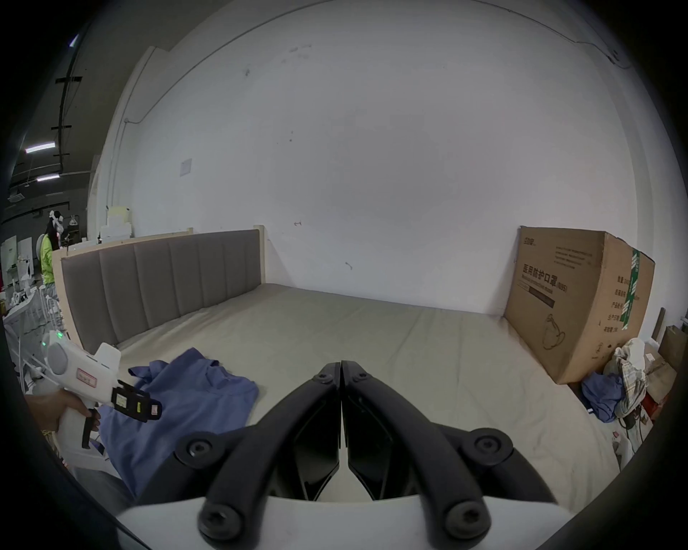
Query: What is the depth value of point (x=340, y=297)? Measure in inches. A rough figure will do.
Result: 44
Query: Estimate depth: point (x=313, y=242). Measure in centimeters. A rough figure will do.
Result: 117
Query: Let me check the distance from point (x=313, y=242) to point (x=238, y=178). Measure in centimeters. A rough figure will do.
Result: 78
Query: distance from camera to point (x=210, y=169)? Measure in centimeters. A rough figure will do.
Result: 131
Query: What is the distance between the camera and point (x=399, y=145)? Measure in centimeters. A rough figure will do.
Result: 90
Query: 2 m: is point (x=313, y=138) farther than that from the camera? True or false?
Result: false
